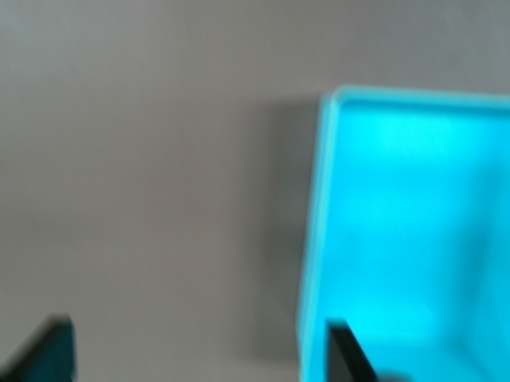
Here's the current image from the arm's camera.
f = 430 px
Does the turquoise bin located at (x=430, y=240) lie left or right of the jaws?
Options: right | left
right
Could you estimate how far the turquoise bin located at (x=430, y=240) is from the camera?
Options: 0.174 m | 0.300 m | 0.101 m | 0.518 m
0.518 m
